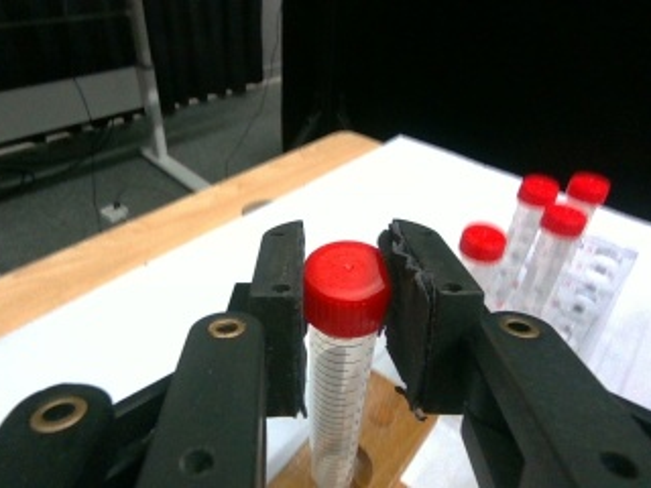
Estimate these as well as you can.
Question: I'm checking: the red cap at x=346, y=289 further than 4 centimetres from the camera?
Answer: Yes.

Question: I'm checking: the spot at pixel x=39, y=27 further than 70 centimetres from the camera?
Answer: Yes.

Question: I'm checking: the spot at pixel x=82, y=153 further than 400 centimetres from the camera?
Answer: No.

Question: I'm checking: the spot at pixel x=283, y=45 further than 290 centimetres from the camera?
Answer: No.

